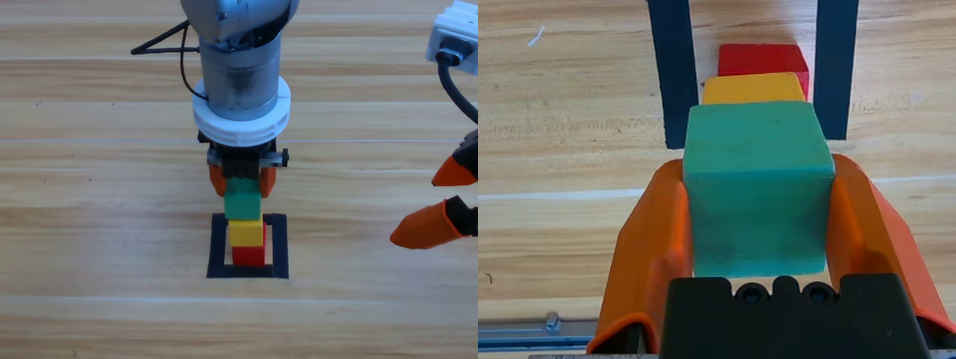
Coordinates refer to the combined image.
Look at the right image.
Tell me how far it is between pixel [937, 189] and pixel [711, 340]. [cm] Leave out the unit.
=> 24.0
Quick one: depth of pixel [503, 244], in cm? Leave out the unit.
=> 30.2
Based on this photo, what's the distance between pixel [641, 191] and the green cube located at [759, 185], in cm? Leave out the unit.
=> 16.4
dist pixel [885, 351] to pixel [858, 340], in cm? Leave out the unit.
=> 0.4
